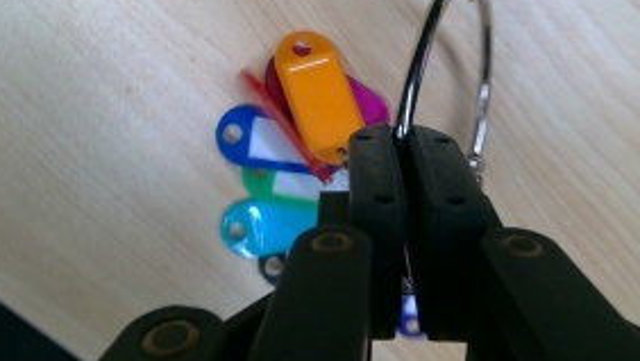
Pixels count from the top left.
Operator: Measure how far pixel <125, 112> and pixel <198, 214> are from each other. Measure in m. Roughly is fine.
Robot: Looks like 0.05 metres.
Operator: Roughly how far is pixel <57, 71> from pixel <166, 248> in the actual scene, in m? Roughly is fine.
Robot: Somewhere around 0.07 metres.
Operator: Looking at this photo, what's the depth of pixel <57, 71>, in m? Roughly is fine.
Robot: The camera is 0.17 metres from pixel <57, 71>.
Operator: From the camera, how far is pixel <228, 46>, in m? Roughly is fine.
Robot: I'd say 0.17 metres.
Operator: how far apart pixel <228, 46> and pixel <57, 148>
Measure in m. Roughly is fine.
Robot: Around 0.07 metres, point to point.
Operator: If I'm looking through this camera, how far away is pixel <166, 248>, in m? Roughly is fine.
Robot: About 0.20 metres from the camera.
